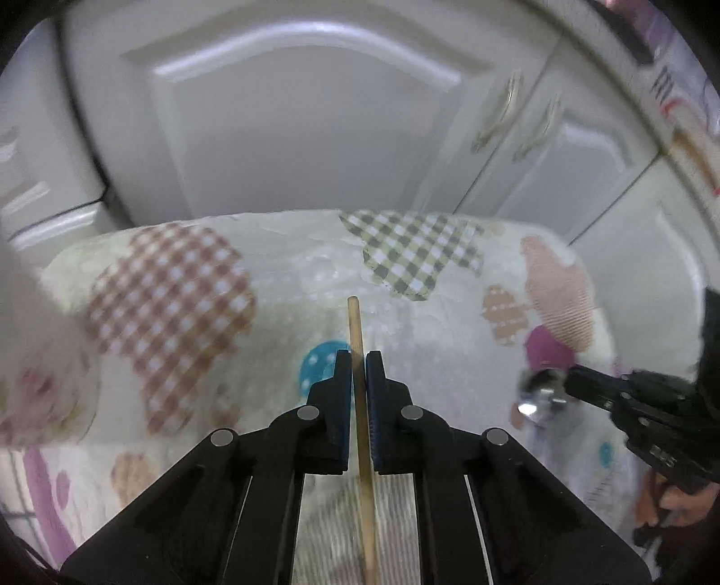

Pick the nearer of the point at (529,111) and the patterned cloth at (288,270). The patterned cloth at (288,270).
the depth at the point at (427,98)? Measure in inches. ~8.1in.
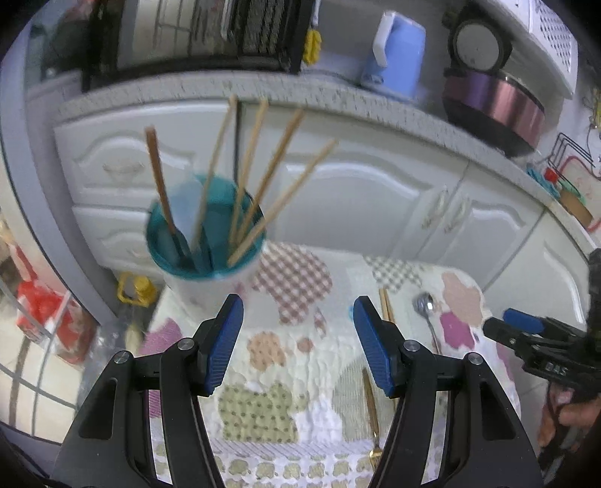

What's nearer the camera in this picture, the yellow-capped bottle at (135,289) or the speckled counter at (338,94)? The speckled counter.
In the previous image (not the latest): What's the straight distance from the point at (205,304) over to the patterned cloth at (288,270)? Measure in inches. ~2.3in.
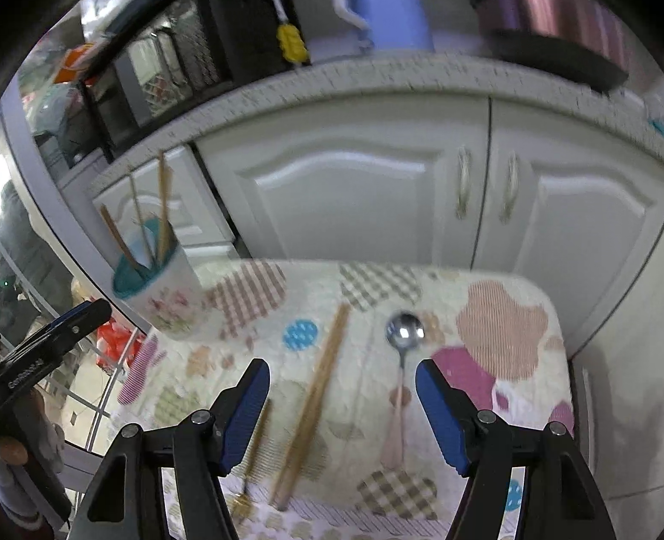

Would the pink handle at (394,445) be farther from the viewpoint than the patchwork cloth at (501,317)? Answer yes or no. No.
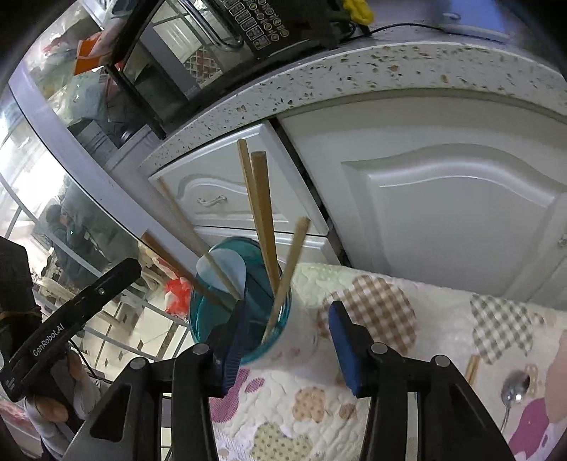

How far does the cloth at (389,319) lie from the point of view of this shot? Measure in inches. ~9.2in.
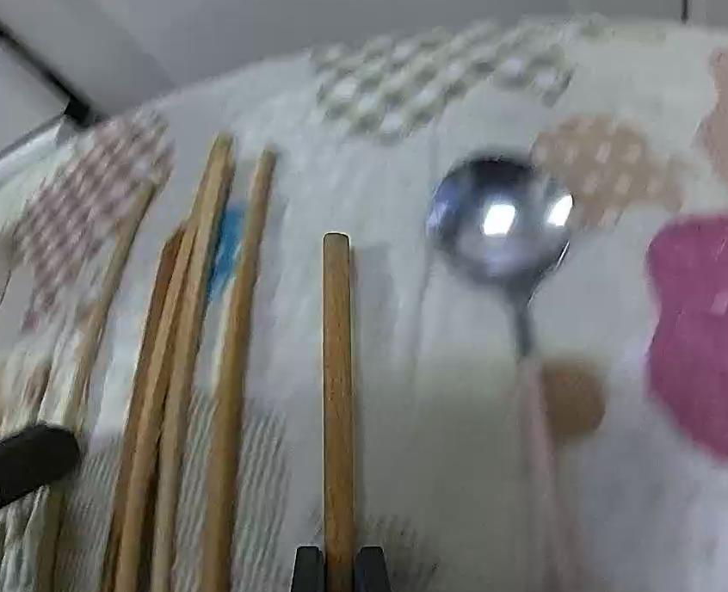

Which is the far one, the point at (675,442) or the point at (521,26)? The point at (521,26).
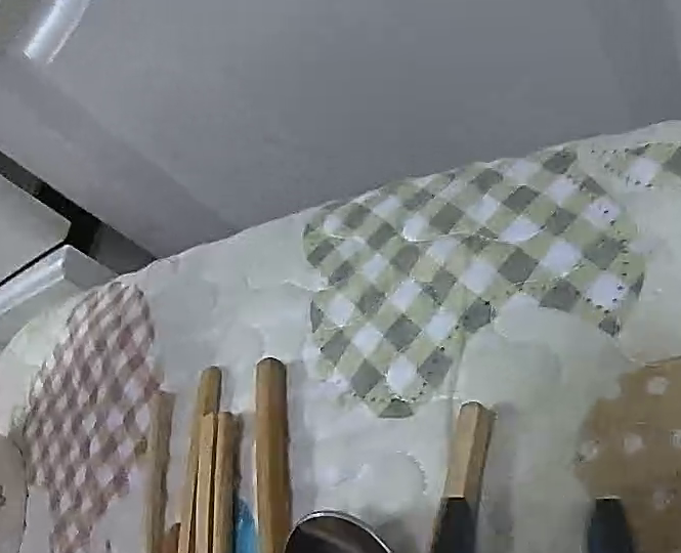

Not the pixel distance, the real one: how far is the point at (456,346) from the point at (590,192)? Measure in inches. ~2.2in.
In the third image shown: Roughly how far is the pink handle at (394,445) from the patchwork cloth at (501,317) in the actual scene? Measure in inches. ~7.2in.
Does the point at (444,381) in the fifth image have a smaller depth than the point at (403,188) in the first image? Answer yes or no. Yes.
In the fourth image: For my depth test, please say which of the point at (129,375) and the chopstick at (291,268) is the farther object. The chopstick at (291,268).
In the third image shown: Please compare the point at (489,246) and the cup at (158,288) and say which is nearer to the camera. The cup at (158,288).
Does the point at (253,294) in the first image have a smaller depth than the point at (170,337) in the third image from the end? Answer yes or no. Yes.
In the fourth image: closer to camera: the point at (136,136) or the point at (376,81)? The point at (376,81).
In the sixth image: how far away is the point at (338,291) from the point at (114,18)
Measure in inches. ~7.1in.
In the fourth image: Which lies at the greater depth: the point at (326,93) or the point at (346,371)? The point at (326,93).
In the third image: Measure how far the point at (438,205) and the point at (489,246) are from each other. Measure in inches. ~4.8in.
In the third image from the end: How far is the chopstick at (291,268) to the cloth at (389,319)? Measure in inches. ~7.5in.
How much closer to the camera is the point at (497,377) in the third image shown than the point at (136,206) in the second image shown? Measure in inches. 7.4in.
